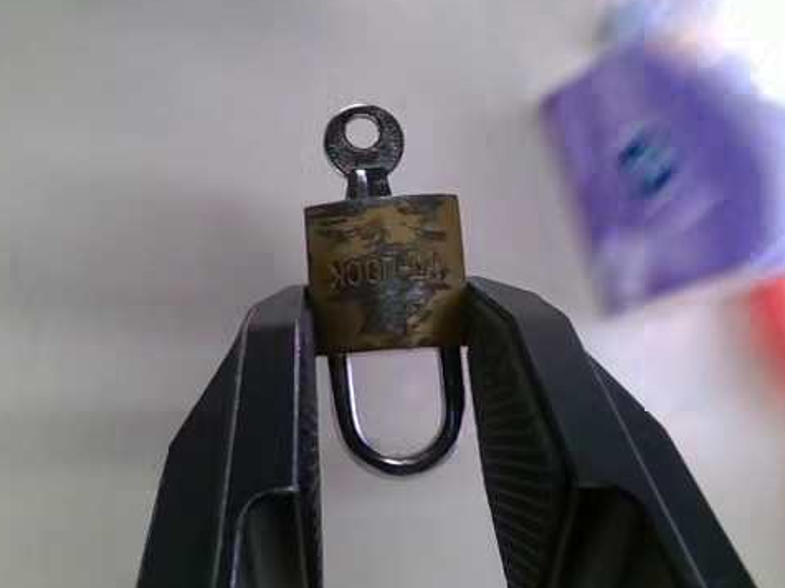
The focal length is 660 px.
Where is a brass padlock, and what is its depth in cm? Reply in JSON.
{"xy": [387, 278], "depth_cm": 9.5}
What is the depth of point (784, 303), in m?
0.36
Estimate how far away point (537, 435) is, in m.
0.07
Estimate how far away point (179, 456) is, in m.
0.07
